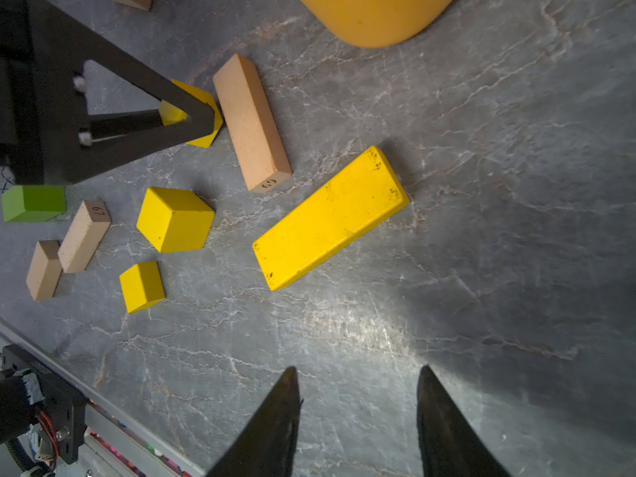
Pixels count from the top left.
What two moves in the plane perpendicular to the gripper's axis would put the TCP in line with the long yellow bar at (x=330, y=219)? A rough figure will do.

Shift 14 millimetres left and 33 millimetres up.

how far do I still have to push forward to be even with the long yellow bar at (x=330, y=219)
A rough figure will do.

61 millimetres from the fingertips.

